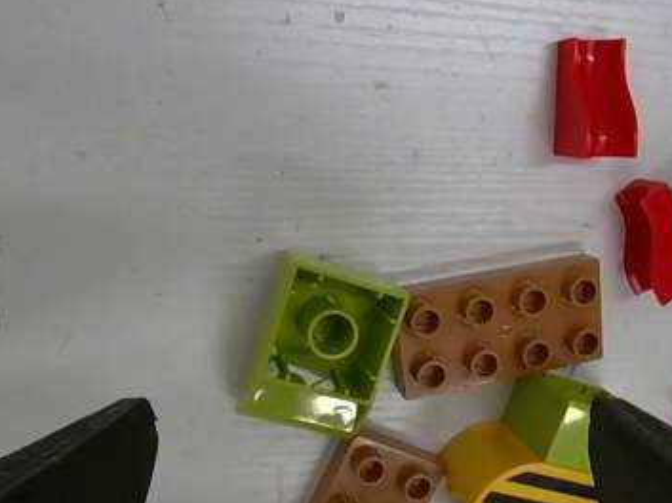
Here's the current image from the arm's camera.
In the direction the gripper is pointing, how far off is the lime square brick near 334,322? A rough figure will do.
4 cm
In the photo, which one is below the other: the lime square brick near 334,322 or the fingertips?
the fingertips
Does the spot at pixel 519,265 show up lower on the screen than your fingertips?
no
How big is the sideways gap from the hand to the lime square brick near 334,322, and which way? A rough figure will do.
left by 1 cm
